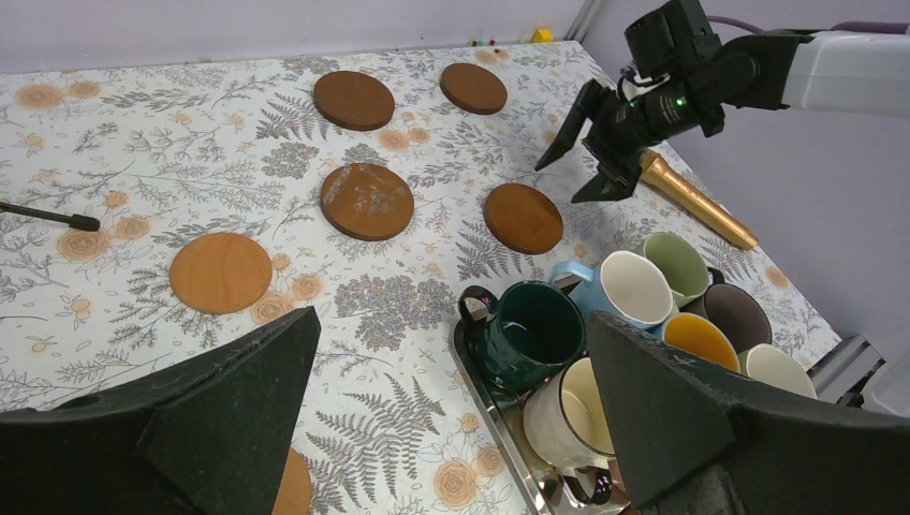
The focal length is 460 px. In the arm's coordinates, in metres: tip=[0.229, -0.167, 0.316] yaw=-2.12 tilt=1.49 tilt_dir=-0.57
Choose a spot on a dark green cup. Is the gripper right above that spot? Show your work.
Dark green cup: pixel (529, 337)
Spot straight below the gripper: (346, 483)
Gap right in the image ≈ 0.172 m
Gap up in the image ≈ 0.151 m
Image right, in the arm's axes = (cos(yaw), sin(yaw)) = (cos(-2.12), sin(-2.12)) = (-0.522, -0.853)
Image up, in the arm's axes = (-sin(yaw), cos(yaw)) = (0.853, -0.522)
Move = gap right × image right + gap up × image up = 0.172 × (-0.522, -0.853) + 0.151 × (0.853, -0.522) = (0.039, -0.226) m
Target = tip + move = (0.229, -0.167) + (0.039, -0.226) = (0.268, -0.393) m
Length of the move = √(0.039² + (-0.226)²) = 0.229 m
Lined up (within 0.02 m)? 0.229 ≥ 0.02, so no
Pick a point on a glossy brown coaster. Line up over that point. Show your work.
Glossy brown coaster: pixel (365, 199)
Spot straight below the gripper: (346, 483)
Gap right in the image ≈ -0.022 m (measured in the arm's xy plane; from this camera angle, the point appears right of the landing spot)
Gap up in the image ≈ 0.301 m
Image right, in the arm's axes = (cos(yaw), sin(yaw)) = (cos(-2.12), sin(-2.12)) = (-0.522, -0.853)
Image up, in the arm's axes = (-sin(yaw), cos(yaw)) = (0.853, -0.522)
Move = gap right × image right + gap up × image up = -0.022 × (-0.522, -0.853) + 0.301 × (0.853, -0.522) = (0.268, -0.138) m
Target = tip + move = (0.229, -0.167) + (0.268, -0.138) = (0.497, -0.305) m
Length of the move = √(0.268² + (-0.138)²) = 0.301 m
Lined up to begin with (within 0.02 m)? 0.301 ≥ 0.02, so no
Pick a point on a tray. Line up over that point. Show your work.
Tray: pixel (547, 496)
Spot straight below the gripper: (346, 483)
Gap right in the image ≈ 0.186 m
Gap up in the image ≈ -0.002 m
Image right, in the arm's axes = (cos(yaw), sin(yaw)) = (cos(-2.12), sin(-2.12)) = (-0.522, -0.853)
Image up, in the arm's axes = (-sin(yaw), cos(yaw)) = (0.853, -0.522)
Move = gap right × image right + gap up × image up = 0.186 × (-0.522, -0.853) + (-0.002) × (0.853, -0.522) = (-0.099, -0.158) m
Target = tip + move = (0.229, -0.167) + (-0.099, -0.158) = (0.130, -0.325) m
Length of the move = √((-0.099)² + (-0.158)²) = 0.186 m
Lined up to begin with (within 0.02 m)? 0.186 ≥ 0.02, so no
